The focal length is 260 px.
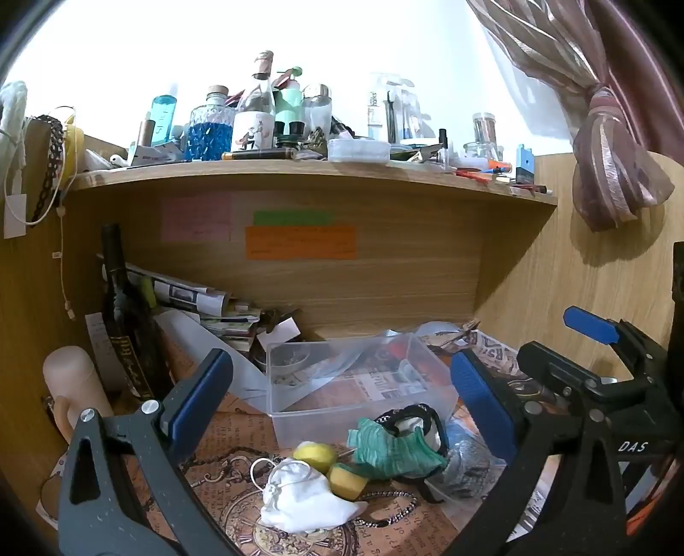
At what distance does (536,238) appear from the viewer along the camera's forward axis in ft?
1.29

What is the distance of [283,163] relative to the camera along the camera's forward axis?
0.24m

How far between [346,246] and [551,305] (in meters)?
0.41

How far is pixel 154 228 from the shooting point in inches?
15.95

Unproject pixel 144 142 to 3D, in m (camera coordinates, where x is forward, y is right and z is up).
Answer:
(0.234, -0.255, 0.173)

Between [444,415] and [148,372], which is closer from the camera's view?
[148,372]

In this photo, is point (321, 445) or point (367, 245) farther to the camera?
point (367, 245)

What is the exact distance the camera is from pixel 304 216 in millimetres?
469

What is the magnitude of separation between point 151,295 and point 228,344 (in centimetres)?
14.6

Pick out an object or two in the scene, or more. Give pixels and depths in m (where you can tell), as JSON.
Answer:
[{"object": "clear plastic box", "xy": [342, 380]}, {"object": "white cloth pouch", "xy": [299, 501]}, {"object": "green cloth", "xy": [393, 453], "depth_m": 0.218}]

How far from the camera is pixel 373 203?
1.605 feet

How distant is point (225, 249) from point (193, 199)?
0.371 feet

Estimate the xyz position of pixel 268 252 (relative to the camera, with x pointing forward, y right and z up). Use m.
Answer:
(0.470, -0.134, 0.043)

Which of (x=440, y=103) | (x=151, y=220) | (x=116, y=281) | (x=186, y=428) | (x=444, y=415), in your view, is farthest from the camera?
(x=440, y=103)

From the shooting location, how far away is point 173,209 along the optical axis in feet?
1.34

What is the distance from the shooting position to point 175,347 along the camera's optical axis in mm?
291

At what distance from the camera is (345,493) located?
171 millimetres

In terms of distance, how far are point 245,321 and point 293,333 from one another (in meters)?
0.09
